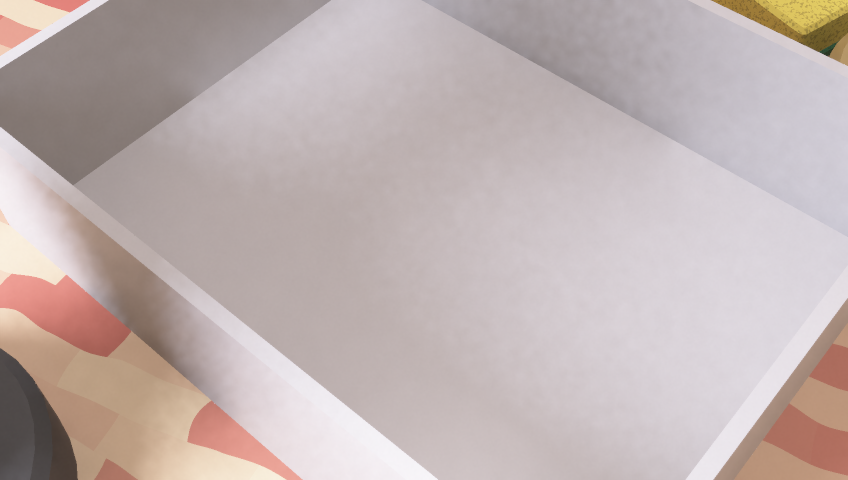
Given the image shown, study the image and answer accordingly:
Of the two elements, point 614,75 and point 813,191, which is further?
point 614,75

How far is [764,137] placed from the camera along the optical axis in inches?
15.02

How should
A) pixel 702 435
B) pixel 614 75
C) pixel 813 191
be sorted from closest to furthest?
pixel 702 435, pixel 813 191, pixel 614 75

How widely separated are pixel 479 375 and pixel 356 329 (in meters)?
0.05

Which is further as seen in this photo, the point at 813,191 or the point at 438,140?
the point at 438,140

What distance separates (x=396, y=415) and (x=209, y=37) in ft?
0.60

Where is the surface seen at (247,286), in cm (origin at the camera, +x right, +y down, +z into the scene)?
(-6.6, 1.7, 37.5)

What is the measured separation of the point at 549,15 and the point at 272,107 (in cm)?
12.3

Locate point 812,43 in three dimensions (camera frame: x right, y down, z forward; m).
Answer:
(0.166, -0.084, 0.430)

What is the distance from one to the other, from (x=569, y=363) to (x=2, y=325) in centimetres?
20.7

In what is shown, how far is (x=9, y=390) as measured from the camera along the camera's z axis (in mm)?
314

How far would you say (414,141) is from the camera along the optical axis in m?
0.42

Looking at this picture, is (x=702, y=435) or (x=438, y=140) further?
(x=438, y=140)

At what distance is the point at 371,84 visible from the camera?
1.440 feet

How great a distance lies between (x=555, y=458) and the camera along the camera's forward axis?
0.33 meters

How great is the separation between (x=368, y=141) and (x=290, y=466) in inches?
5.75

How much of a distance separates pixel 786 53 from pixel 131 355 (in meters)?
0.26

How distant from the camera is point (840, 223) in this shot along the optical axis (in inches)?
15.07

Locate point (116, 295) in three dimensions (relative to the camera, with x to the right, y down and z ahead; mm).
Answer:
(-106, 19, 348)

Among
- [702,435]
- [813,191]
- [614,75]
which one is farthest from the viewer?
[614,75]

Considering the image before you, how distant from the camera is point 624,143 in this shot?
0.42 m

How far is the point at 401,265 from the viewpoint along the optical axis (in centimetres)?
38.0

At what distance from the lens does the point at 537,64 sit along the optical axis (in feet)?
1.46
